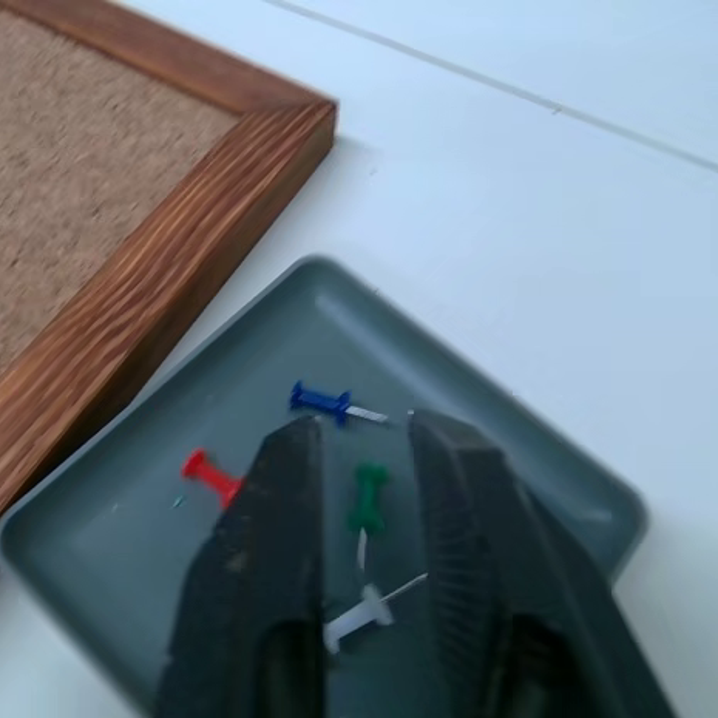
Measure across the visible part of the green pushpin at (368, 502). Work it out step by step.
Physical span ≈ 1.4 cm
Endpoints: (365, 530), (373, 464)
Span in the image = sqrt((373 - 365)^2 + (530 - 464)^2) = 66 px
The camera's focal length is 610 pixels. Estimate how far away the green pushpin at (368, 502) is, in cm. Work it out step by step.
Distance = focal length * physical span / span in the image = 610 * 1.4 / 66 = 12.9 cm
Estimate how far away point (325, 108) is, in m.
0.162
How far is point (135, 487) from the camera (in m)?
0.120
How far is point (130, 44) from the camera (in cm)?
17.1
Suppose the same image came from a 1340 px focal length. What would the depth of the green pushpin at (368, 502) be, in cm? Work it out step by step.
Distance = focal length * physical span / span in the image = 1340 * 1.4 / 66 = 28.4 cm
